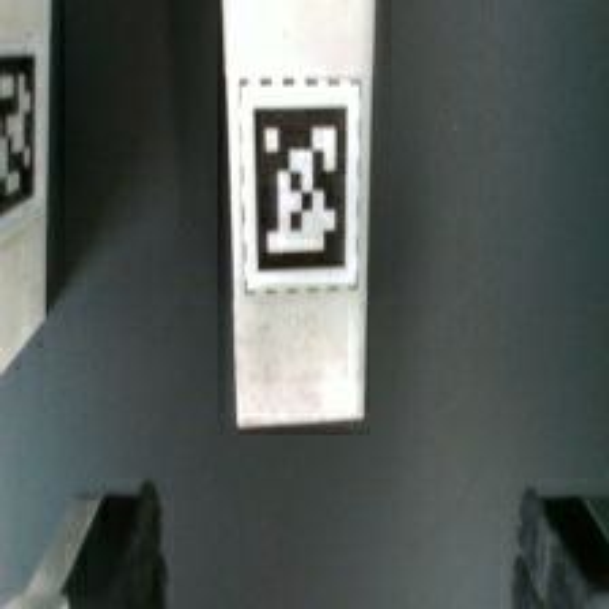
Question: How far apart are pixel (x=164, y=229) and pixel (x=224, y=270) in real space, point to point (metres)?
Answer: Around 0.018 meters.

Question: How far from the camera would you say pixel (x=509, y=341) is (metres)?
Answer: Around 0.139 meters.

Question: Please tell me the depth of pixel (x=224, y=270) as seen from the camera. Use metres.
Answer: Around 0.125 meters.

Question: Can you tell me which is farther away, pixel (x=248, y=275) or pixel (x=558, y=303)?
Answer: Pixel (x=558, y=303).

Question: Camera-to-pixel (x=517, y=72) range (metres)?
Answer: Around 0.124 meters.

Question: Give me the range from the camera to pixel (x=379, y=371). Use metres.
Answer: Around 0.136 meters.

